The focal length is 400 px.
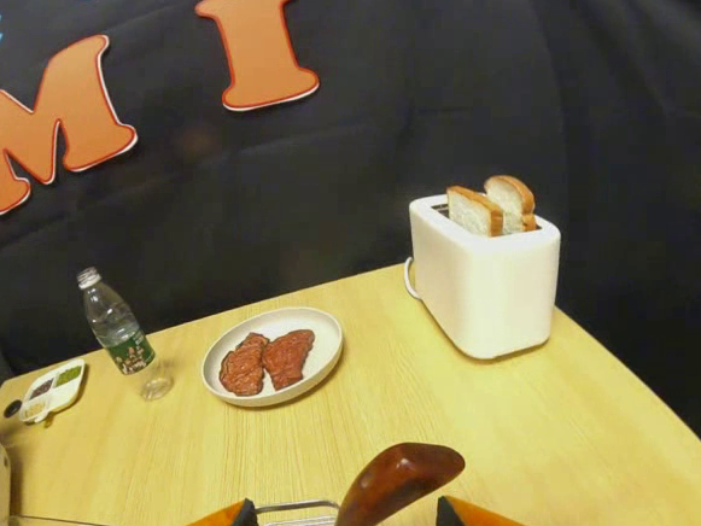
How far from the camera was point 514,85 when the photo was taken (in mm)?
619

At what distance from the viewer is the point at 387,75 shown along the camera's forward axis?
590mm

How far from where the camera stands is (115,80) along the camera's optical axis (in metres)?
0.49

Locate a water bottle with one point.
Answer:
(114, 328)

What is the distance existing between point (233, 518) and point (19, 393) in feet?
2.73

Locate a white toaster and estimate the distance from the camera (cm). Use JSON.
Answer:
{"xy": [485, 280], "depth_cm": 36.0}

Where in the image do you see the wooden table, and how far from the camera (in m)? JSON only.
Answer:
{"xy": [531, 437], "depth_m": 0.288}

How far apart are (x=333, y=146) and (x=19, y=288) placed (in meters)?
0.70

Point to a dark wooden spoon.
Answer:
[371,497]

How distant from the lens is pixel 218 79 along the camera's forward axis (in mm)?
541

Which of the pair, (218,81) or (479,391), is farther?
(218,81)

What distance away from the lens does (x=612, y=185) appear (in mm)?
582

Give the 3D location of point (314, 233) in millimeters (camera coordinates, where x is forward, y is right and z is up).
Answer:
(684, -63, 61)

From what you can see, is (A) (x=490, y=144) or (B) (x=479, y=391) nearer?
(B) (x=479, y=391)

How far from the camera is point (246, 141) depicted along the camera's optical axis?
59.7cm

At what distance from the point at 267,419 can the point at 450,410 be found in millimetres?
200

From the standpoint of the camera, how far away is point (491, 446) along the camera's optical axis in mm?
290

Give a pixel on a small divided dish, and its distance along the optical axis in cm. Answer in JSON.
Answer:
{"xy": [52, 389], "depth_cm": 52.6}

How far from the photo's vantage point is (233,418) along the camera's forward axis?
0.40 meters

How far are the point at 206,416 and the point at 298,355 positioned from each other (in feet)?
0.48

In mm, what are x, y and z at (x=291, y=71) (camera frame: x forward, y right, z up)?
(562, -92, 363)

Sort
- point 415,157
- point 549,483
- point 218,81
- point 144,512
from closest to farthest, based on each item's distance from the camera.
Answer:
point 549,483, point 144,512, point 218,81, point 415,157
